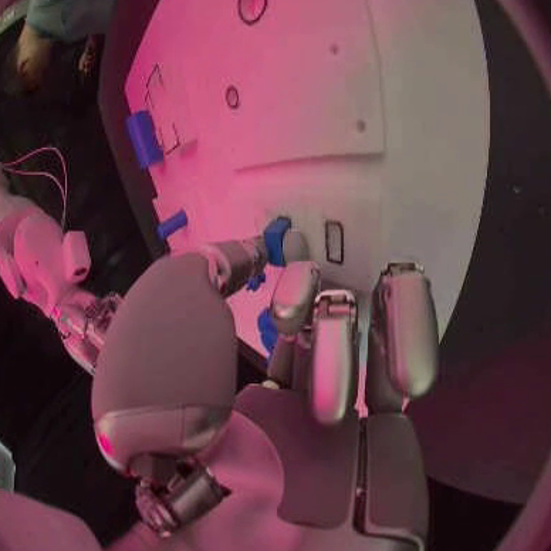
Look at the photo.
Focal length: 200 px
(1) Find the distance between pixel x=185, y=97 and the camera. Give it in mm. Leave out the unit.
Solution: 130
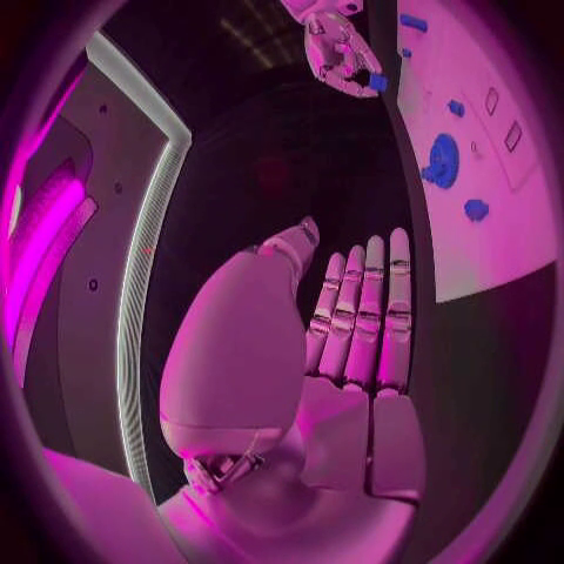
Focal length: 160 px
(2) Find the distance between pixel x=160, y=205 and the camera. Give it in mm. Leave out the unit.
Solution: 1024
